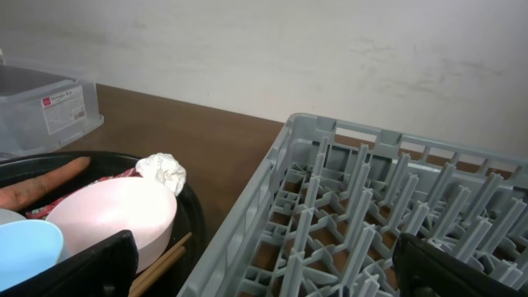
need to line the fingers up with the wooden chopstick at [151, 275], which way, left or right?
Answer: left
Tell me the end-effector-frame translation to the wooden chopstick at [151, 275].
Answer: left 10.4 cm, down 14.2 cm, forward 10.5 cm
